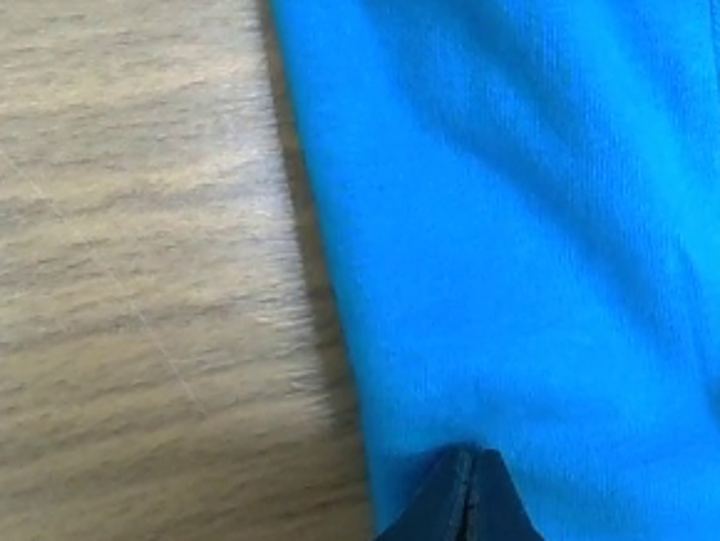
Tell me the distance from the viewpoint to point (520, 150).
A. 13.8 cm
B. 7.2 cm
A. 13.8 cm

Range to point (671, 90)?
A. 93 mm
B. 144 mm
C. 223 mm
B. 144 mm

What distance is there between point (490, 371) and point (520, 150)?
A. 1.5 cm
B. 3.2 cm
B. 3.2 cm

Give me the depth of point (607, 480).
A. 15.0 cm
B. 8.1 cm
A. 15.0 cm

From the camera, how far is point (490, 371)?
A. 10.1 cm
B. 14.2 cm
B. 14.2 cm

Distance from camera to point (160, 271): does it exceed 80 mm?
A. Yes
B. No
A. Yes

